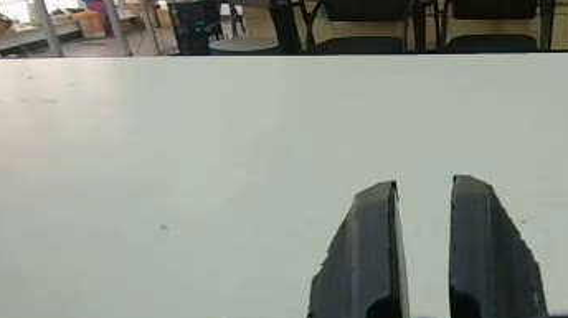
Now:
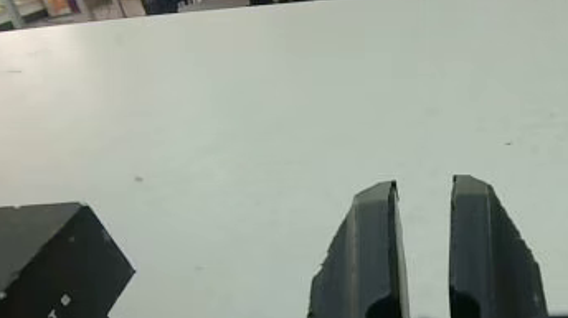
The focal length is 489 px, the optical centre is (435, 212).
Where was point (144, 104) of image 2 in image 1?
[172, 146]
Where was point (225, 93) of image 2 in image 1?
[250, 142]
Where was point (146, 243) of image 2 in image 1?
[162, 293]
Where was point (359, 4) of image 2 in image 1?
[384, 62]
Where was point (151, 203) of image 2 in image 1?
[170, 251]
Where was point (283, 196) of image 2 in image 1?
[298, 256]
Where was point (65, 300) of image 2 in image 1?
moved
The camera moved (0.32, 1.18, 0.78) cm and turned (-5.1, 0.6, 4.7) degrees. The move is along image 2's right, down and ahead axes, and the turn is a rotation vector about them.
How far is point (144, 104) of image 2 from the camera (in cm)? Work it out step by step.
Match in image 1: (172, 146)
Lens distortion: small
Corrected for the turn = (172, 146) rotated by (5.1, -0.6, -4.7) degrees = (155, 123)
Disparity in y = 123 - 104 = 19 px
Pixels from centre = 123 - 212 = -89 px
Depth = (focal length * move down - pixels from centre * move ahead) / disparity = (489 * 1.18 - (-89) * 0.78) / 19 = (577.02 - (-69.42)) / 19 = 646.44 / 19 = 34.0 cm
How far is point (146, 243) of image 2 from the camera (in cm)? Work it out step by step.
Match in image 1: (162, 293)
Lens distortion: small
Corrected for the turn = (162, 293) rotated by (5.1, -0.6, -4.7) degrees = (165, 271)
Disparity in y = 271 - 243 = 28 px
Pixels from centre = 271 - 212 = 59 px
Depth = (focal length * move down - pixels from centre * move ahead) / disparity = (489 * 1.18 - 59 * 0.78) / 28 = (577.02 - 46.02) / 28 = 531 / 28 = 19.0 cm
